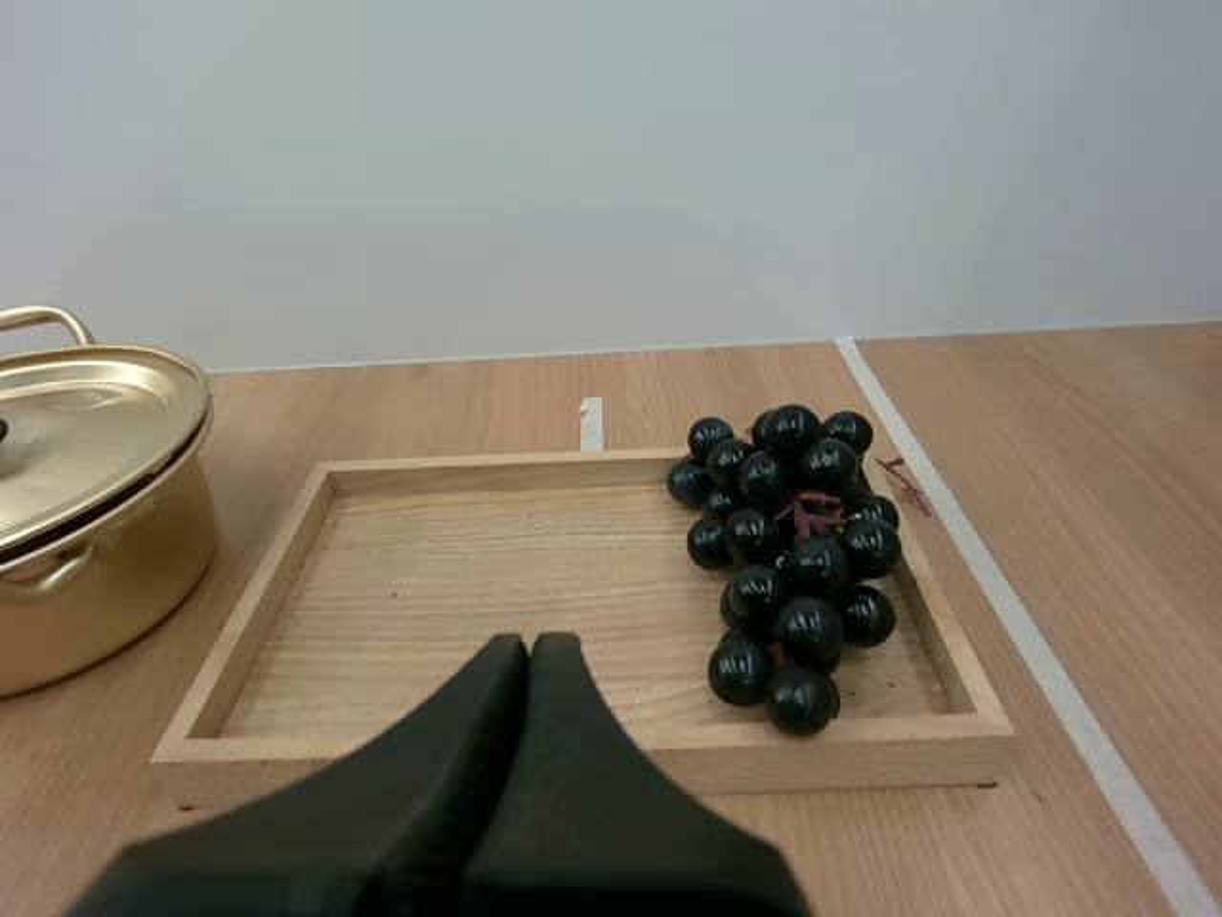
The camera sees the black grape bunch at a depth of 284 millimetres.
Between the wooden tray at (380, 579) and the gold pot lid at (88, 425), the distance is 132 millimetres.
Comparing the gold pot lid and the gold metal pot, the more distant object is the gold pot lid.
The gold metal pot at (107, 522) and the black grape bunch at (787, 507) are 242 millimetres apart.
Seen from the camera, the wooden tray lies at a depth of 305 millimetres.
